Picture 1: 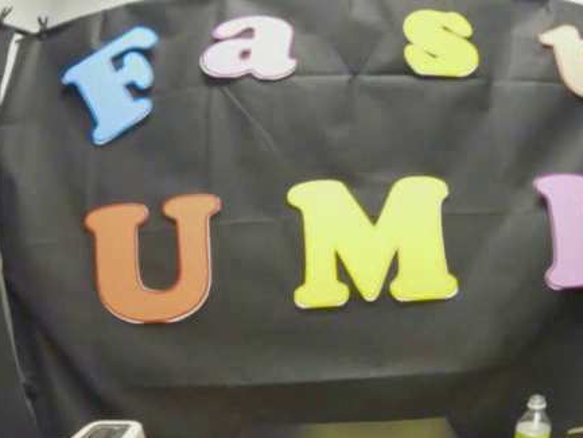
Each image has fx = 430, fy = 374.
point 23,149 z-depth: 100.1 cm.
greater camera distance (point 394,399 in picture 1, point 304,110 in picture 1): Point 304,110 in picture 1.
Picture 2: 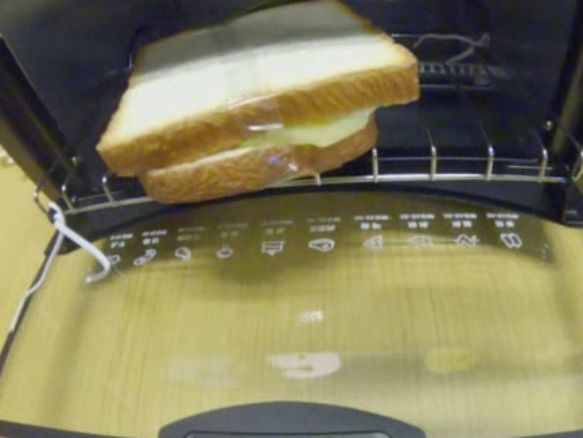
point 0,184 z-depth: 34.1 cm.
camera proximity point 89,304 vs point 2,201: Point 89,304.
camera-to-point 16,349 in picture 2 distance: 19.6 cm.
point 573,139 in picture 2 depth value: 17.8 cm.
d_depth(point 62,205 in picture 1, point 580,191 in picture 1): 14.3 cm.
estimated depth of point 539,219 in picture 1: 85.0 cm.
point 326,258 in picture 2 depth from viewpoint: 21.0 cm.
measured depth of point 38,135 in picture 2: 19.7 cm.
